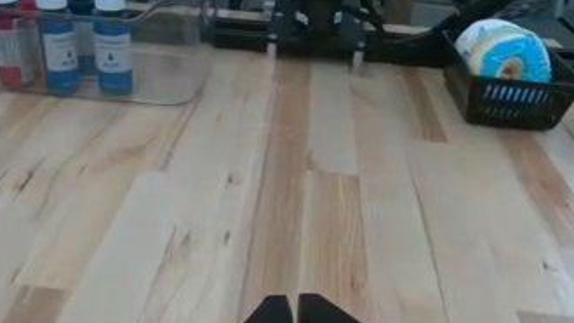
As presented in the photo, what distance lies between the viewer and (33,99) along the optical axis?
0.55 m

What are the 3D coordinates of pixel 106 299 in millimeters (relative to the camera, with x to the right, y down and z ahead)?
(-105, 80, 316)

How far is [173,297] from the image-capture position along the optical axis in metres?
0.32

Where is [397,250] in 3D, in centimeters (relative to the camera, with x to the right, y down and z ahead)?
(7.5, 6.2, 38.6)

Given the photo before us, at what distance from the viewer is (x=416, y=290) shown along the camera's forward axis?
0.35 m

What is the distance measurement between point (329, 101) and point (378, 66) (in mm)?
141

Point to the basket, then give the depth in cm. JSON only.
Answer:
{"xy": [505, 87], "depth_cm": 56.6}

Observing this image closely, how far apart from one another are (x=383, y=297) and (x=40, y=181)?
0.27 metres

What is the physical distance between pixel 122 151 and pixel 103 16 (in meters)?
0.15

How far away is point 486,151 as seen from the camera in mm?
536

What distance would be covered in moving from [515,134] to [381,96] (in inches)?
5.67

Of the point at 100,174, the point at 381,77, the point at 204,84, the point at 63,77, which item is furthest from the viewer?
the point at 381,77

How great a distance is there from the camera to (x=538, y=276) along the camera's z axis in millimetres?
375

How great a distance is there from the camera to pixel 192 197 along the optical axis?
42.3 centimetres

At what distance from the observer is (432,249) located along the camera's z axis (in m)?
0.39

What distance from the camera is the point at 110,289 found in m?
0.32

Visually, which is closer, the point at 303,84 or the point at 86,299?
the point at 86,299

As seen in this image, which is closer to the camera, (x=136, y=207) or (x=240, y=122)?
(x=136, y=207)
